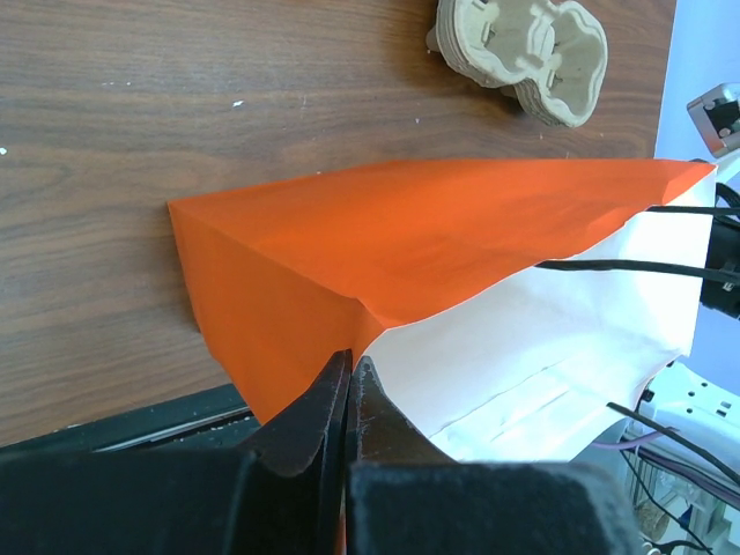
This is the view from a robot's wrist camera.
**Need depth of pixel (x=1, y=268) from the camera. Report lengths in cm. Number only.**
28.5

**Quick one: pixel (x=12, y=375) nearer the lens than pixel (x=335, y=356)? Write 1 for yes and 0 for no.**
0

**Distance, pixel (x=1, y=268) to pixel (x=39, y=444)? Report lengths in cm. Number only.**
13.0

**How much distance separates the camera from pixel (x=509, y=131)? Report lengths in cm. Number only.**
50.9

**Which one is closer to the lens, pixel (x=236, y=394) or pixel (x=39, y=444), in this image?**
pixel (x=39, y=444)

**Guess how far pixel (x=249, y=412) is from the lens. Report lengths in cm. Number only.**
40.8

